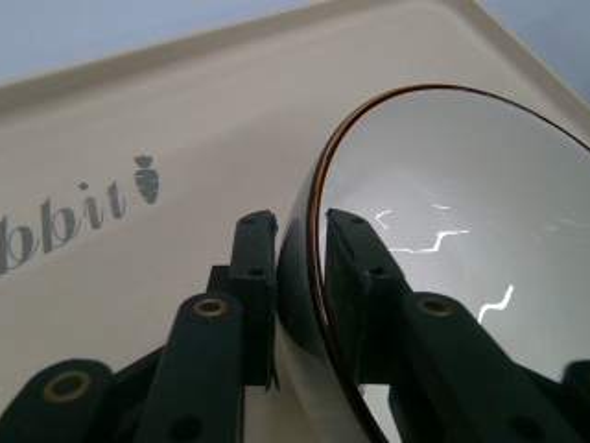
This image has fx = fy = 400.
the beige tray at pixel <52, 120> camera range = 14 centimetres.
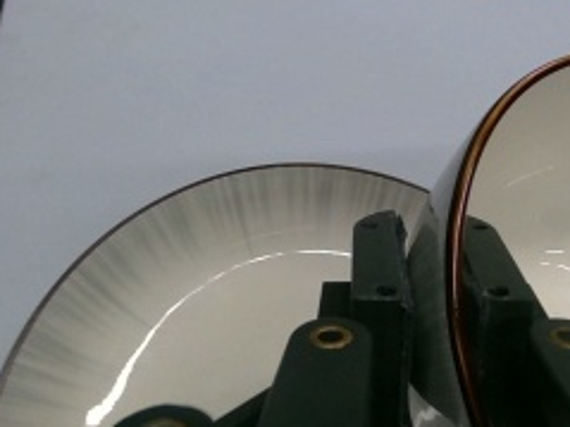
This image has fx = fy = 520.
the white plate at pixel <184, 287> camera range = 19 centimetres.
